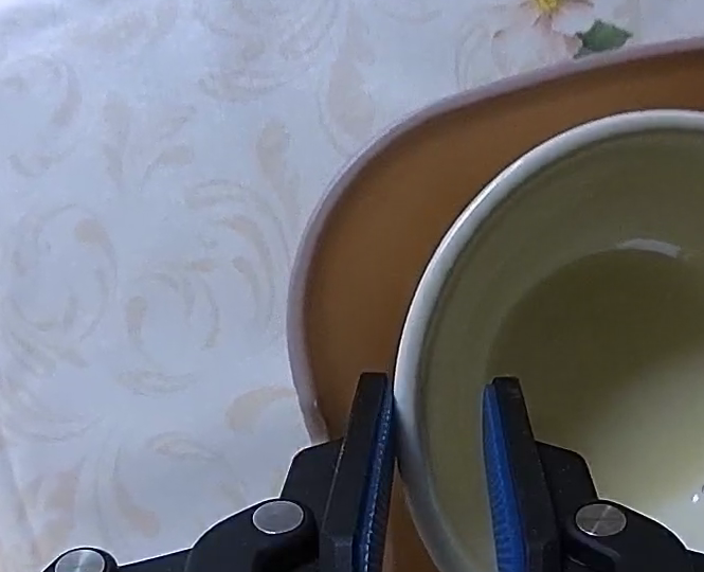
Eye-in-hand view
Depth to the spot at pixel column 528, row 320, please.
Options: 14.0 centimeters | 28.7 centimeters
14.0 centimeters
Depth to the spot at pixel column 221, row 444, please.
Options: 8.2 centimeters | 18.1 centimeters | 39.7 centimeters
18.1 centimeters
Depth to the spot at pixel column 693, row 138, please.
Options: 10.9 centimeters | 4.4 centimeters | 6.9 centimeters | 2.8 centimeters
10.9 centimeters
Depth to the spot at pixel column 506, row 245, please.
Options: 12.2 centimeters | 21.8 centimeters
12.2 centimeters
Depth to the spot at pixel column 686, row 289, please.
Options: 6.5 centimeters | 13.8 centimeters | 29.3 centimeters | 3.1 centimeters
13.8 centimeters
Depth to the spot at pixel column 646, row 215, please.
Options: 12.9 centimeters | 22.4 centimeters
12.9 centimeters
